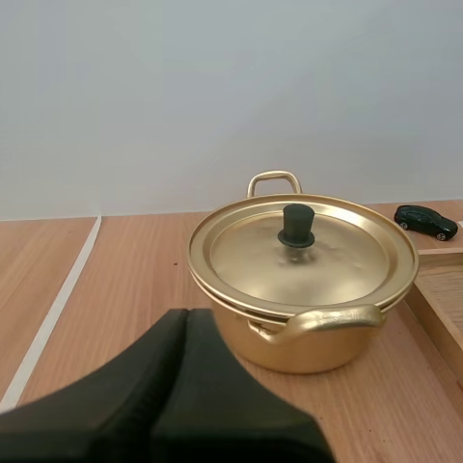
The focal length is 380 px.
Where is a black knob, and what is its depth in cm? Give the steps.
Pixel: (296, 225)
Edge pixels: (295, 248), (297, 204)
Size in the image = sqrt((297 - 295)**2 + (248 - 204)**2) = 44 px
True size ~ 3.3 cm
Distance from the camera = focal length * true size / size in the image = 380 * 3.3 / 44 = 28.5 cm
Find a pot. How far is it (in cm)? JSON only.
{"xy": [301, 290], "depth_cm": 24.2}
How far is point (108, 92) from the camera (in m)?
0.42
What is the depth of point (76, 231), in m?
0.47
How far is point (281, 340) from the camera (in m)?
0.22
